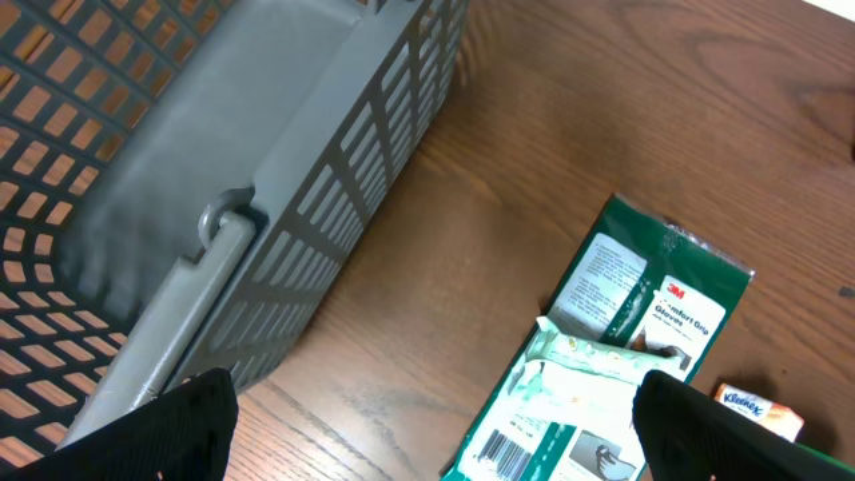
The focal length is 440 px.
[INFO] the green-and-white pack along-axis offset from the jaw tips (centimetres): 25.4
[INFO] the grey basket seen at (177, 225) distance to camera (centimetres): 39.3
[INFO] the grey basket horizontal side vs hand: left
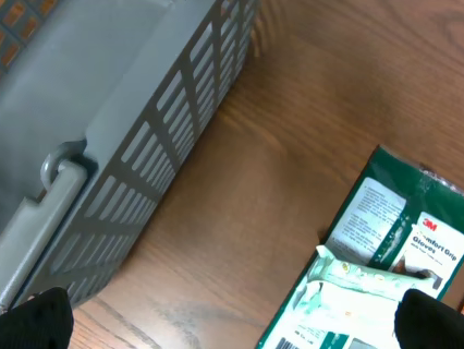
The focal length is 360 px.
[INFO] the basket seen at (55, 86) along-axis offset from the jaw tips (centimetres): 34.8
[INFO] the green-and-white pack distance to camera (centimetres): 38.1
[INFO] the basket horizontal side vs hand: left
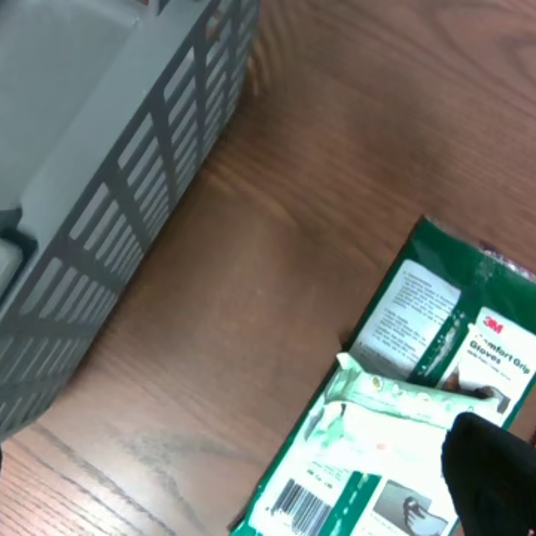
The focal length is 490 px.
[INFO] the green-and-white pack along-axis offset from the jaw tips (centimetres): 25.2
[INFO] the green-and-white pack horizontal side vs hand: right
